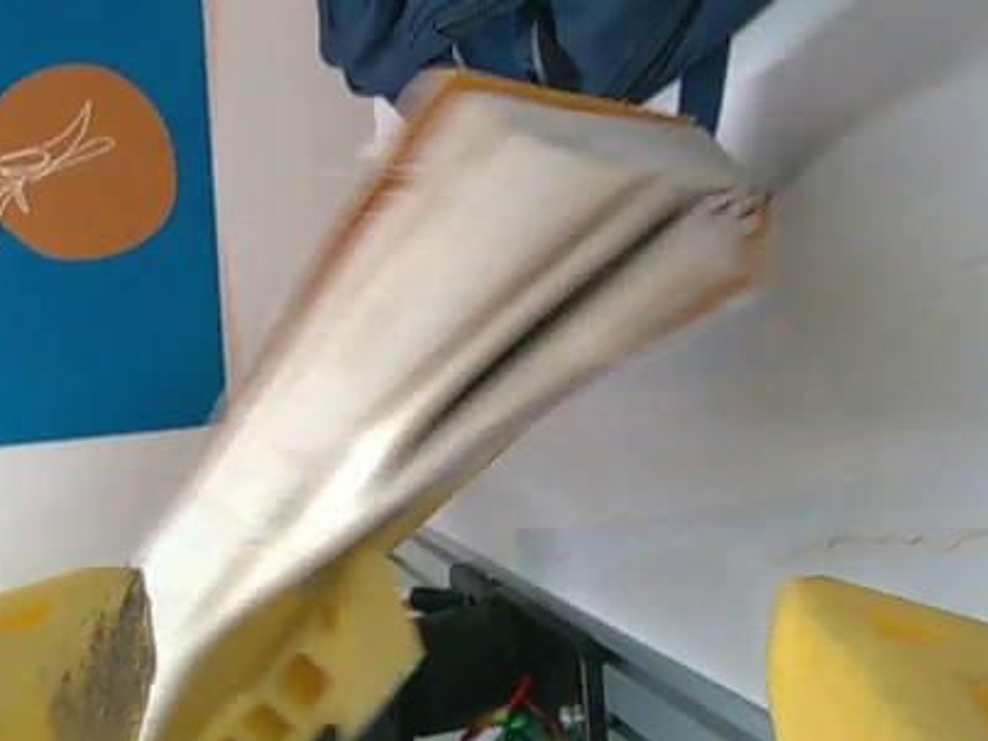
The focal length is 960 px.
[INFO] the book located at (478,299) target offset from the gripper tips: 0.2 centimetres right, 1.4 centimetres up, 4.0 centimetres forward
